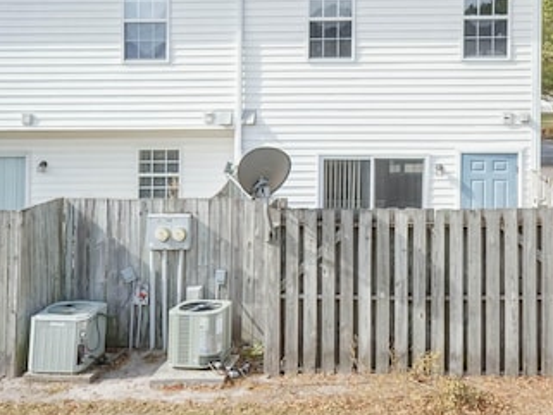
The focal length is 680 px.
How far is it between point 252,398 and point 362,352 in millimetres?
1161

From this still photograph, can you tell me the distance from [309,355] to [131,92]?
7187mm

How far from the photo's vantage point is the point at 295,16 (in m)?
11.8

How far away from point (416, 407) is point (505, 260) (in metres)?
1.67

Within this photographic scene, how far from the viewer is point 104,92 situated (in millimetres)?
12459

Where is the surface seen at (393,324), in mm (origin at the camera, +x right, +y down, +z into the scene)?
(1149, 1145, 6672)

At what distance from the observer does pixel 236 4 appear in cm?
1190

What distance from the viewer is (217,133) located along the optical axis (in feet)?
41.4

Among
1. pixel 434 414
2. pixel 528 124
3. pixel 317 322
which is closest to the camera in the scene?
pixel 434 414

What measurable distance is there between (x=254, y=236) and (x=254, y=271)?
1.27ft

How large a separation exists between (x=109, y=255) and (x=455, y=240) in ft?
12.2

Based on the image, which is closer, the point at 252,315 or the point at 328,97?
the point at 252,315

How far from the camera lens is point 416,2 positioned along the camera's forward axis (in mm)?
11377

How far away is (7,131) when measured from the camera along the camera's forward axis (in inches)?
508

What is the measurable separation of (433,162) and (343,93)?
1.97 metres

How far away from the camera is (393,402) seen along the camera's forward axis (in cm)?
596

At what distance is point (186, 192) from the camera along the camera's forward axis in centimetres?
1288

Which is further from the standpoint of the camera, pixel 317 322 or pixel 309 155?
pixel 309 155

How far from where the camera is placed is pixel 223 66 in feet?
39.6

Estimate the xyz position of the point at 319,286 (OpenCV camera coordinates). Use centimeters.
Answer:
(43, 78, 679)

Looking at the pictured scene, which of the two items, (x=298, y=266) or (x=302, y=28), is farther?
(x=302, y=28)

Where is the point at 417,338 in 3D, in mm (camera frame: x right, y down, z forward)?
(1373, 1272, 6598)

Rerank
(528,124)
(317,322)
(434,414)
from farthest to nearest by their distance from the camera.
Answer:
(528,124)
(317,322)
(434,414)
